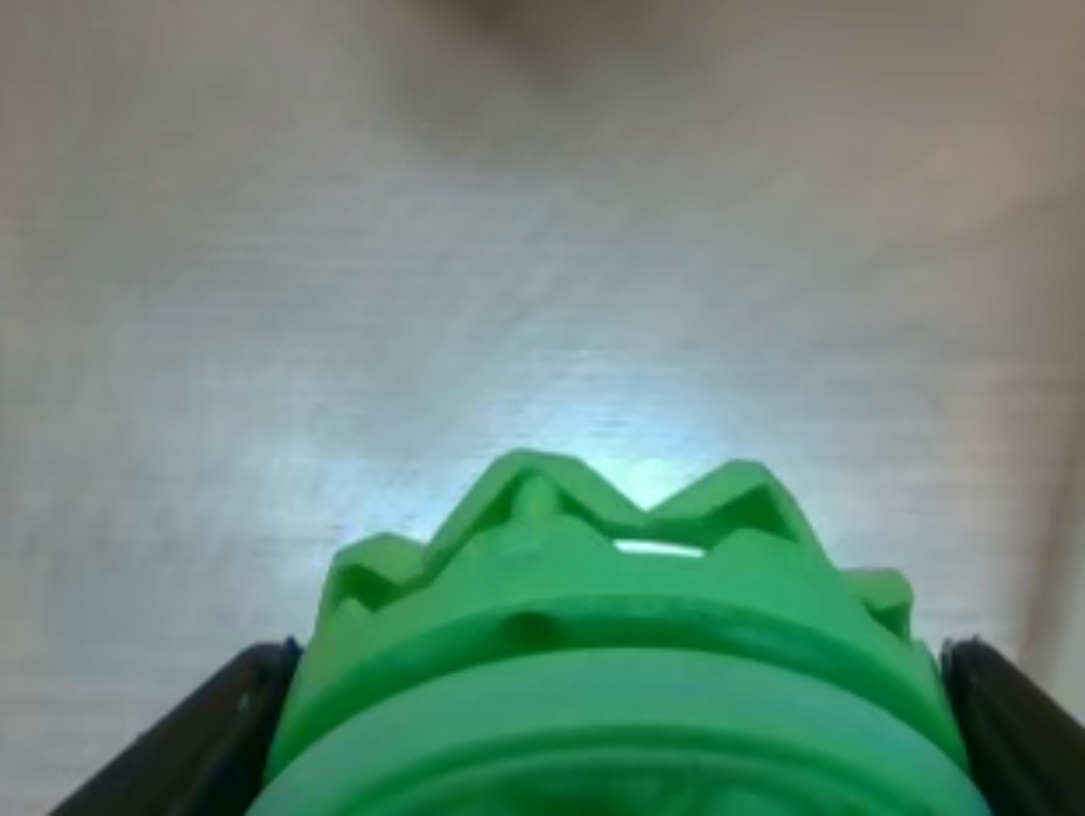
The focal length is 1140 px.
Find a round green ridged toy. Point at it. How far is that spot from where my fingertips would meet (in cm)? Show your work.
Where the fingertips would meet: at (584, 710), depth ≈ 9.5 cm
Round green ridged toy: at (624, 740), depth ≈ 6.6 cm
Forward = object depth - fingertip depth = 6.6 - 9.5 = -2.9 cm
Right of the fingertips ≈ 0.3 cm
Down from the fingertips ≈ -0.9 cm
Total distance = sqrt(forward^2 + right^2 + down^2) = sqrt((-2.9)^2 + 0.3^2 + (-0.9)^2) = 3.1 cm
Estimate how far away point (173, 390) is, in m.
0.19
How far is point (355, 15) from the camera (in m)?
0.18
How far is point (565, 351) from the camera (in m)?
0.19
